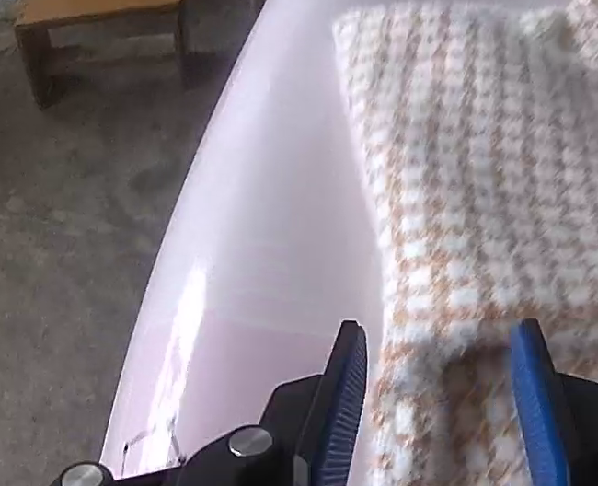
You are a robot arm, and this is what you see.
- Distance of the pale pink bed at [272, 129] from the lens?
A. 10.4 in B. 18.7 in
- A
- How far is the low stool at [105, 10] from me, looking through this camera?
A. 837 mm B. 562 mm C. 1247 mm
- A
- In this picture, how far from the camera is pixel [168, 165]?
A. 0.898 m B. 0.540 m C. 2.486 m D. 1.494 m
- A
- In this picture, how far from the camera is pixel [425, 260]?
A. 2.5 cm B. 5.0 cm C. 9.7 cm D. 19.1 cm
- D
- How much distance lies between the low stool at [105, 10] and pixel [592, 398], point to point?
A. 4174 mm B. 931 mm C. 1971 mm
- B
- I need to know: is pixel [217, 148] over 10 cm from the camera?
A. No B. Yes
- B
